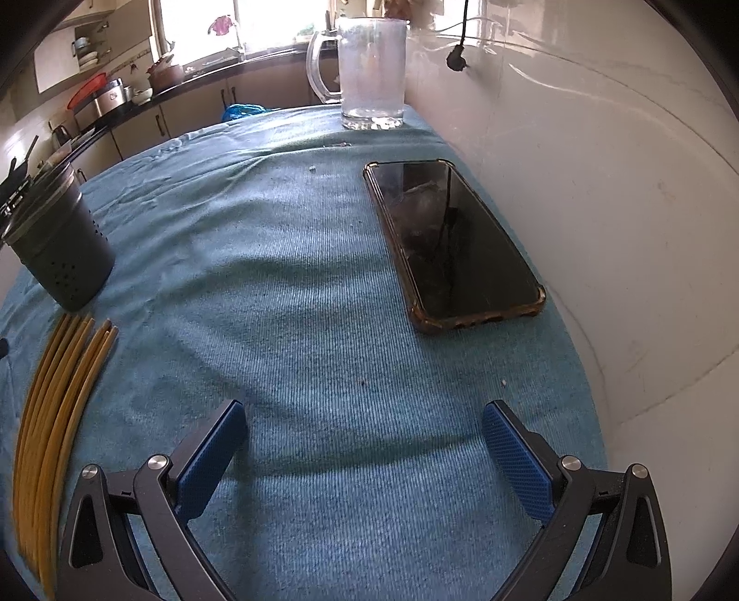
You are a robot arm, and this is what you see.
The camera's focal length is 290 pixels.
### I need to know which is nearer the camera, pixel 311,242 or pixel 166,450.
Pixel 166,450.

### Looking at this photo, what's the depth of pixel 509,508?
About 8.6 cm.

### What's the distance between pixel 562,423 and pixel 166,450?
About 18.7 cm.

### Tell me whether pixel 166,131 is closer to the camera than pixel 377,507. (yes/no)
No.

